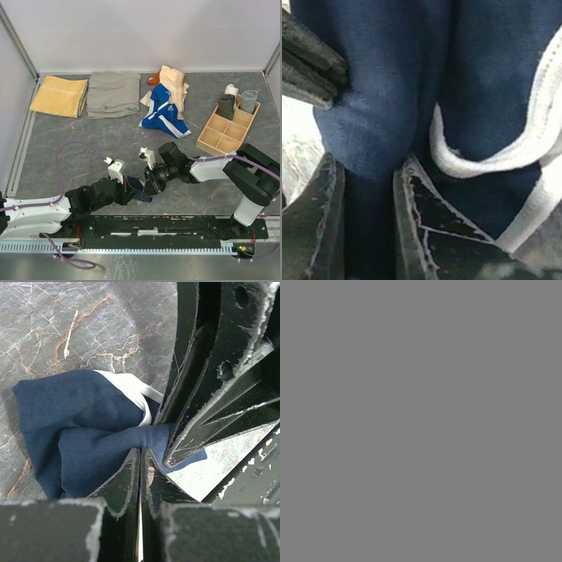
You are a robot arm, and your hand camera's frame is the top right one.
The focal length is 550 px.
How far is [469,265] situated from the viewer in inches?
3.03

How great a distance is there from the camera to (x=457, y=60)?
0.131 m

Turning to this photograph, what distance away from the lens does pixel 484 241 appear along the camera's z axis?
0.090 m

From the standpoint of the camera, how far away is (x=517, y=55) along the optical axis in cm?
12.0

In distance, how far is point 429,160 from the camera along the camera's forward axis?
0.461ft

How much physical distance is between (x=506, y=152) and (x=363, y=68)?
3.8 cm

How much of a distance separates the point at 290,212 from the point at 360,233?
0.033m

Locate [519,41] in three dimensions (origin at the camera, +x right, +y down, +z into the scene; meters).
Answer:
(0.020, -0.021, 0.118)

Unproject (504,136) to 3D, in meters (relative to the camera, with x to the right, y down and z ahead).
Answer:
(0.019, -0.001, 0.128)

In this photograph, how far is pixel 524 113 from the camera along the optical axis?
12.3 centimetres

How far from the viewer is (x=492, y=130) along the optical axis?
129 millimetres

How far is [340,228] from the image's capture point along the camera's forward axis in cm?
10.3

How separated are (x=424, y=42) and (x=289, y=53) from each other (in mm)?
31

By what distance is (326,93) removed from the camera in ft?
0.415

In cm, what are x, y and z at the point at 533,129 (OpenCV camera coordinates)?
(2.4, -0.2, 12.1)
